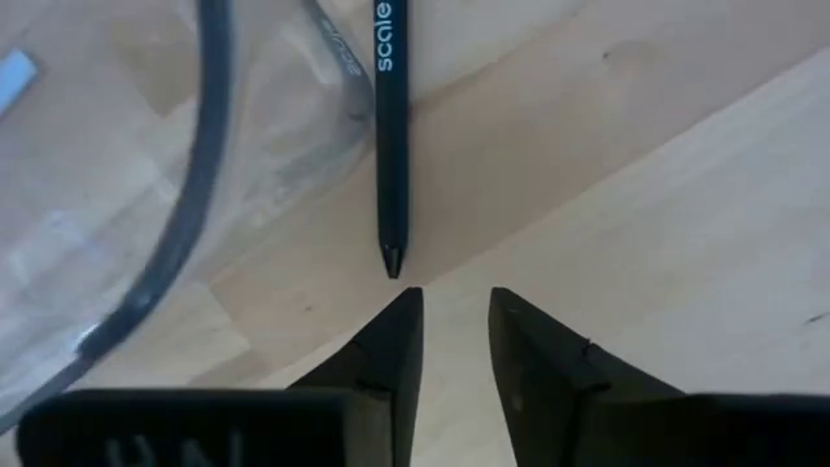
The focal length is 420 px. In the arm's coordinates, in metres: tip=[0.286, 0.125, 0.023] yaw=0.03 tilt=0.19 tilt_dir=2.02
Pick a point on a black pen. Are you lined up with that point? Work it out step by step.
Black pen: at (387, 79)
Spot straight below the gripper: (456, 276)
Error right in the picture ≈ -0.021 m
Error up in the picture ≈ 0.062 m
Picture right, in the arm's axes = (cos(yaw), sin(yaw)) = (cos(0.03), sin(0.03)) = (1.000, 0.030)
Picture up, in the arm's axes = (-sin(yaw), cos(yaw)) = (-0.030, 1.000)
Move = error right * picture right + error up * picture up = -0.021 * (1.000, 0.030) + 0.062 * (-0.030, 1.000) = (-0.023, 0.061) m
New position = tip + move = (0.286, 0.125) + (-0.023, 0.061) = (0.263, 0.186) m
Distance to move = sqrt((-0.023)^2 + 0.061^2) = 0.065 m
Lined up (within 0.02 m)? 0.065 >= 0.02, so no
